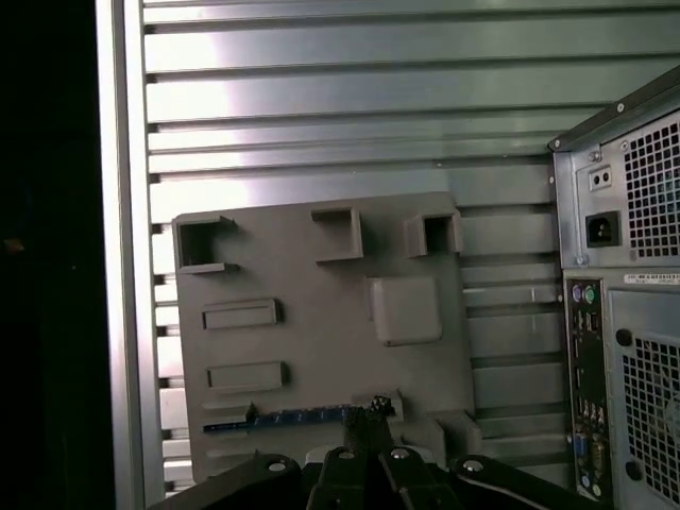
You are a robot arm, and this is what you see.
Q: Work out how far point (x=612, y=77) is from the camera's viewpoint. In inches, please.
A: Approximately 13.3 inches
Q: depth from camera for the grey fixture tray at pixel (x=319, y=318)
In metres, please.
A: Approximately 0.319 metres
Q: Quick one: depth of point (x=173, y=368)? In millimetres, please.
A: Approximately 323 millimetres
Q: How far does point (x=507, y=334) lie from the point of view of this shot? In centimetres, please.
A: Approximately 33.0 centimetres
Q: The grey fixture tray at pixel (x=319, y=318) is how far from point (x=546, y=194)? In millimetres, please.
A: Approximately 204 millimetres
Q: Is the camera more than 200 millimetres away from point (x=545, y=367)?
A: Yes
